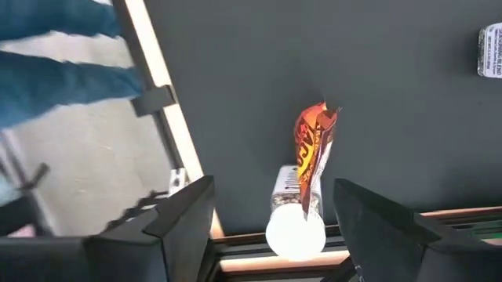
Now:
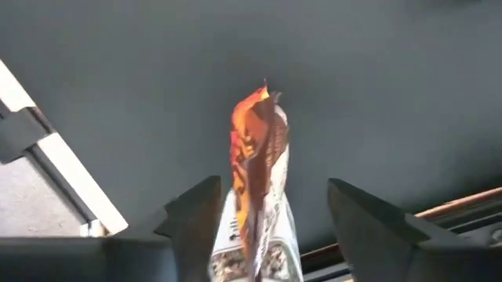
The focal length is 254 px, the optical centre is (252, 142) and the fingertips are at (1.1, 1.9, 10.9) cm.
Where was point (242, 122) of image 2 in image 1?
[314, 119]
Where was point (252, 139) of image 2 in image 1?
[321, 130]
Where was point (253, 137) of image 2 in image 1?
[322, 129]
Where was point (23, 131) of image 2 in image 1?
[159, 99]
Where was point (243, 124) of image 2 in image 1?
[314, 120]
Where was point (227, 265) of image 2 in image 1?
[283, 200]
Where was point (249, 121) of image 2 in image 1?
[320, 119]
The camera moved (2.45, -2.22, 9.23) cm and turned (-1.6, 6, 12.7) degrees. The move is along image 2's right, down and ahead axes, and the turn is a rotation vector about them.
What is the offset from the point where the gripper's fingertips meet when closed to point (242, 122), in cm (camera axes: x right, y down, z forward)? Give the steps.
In image 1: (314, 119)
Lens distortion: small
With the camera's turn undone = (314, 119) rotated by (1.6, -6, -12.7) degrees = (280, 102)
Disparity in x = 280 - 242 = 38 px
Pixels from centre = 280 - 252 = 28 px
Depth = (focal length × move right - pixels from centre × move ahead) / disparity = (254 × 2.45 - 28 × 9.23) / 38 = (622.3 - 258.44) / 38 = 363.86 / 38 = 9.6 cm
Right of the camera = (x - centre x) × depth / focal length = (242 - 252) × 9.6 / 254 = -0.4 cm
Down from the camera = (y - centre y) × depth / focal length = (122 - 142) × 9.6 / 254 = -0.8 cm
Offset = (right, down, depth) - fingertips = (-0.4, -0.8, 9.6) - (1.1, 1.9, 10.9) = (-1.5, -2.7, -1.3) cm
Would the fingertips close on that exact spot? no
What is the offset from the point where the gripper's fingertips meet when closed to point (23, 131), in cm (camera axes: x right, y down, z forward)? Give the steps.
In image 1: (159, 99)
Lens distortion: small
With the camera's turn undone = (159, 99) rotated by (1.6, -6, -12.7) degrees = (119, 115)
Disparity in x = 119 - 23 = 96 px
Pixels from centre = 119 - 252 = -133 px
Depth = (focal length × move right - pixels from centre × move ahead) / disparity = (254 × 2.45 - (-133) × 9.23) / 96 = (622.3 - (-1227.59)) / 96 = 1849.89 / 96 = 19.3 cm
Right of the camera ≈ -17.6 cm
Down from the camera ≈ -0.8 cm
Offset = (right, down, depth) - fingertips = (-17.6, -0.8, 19.3) - (1.1, 1.9, 10.9) = (-18.7, -2.7, 8.4) cm
Would the fingertips close on that exact spot? no
